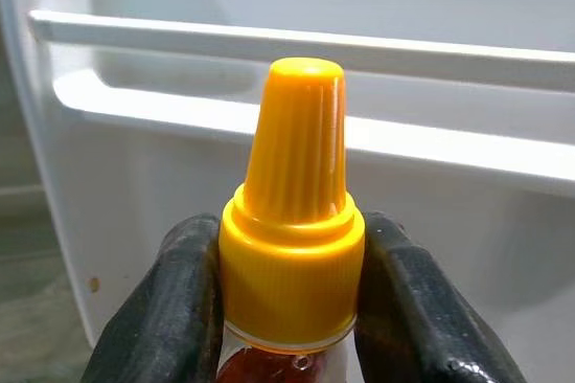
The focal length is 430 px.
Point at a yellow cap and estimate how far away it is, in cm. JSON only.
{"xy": [292, 222], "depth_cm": 7.1}
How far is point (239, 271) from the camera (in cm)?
7.6
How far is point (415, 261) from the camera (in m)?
0.072
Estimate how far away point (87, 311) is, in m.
0.349
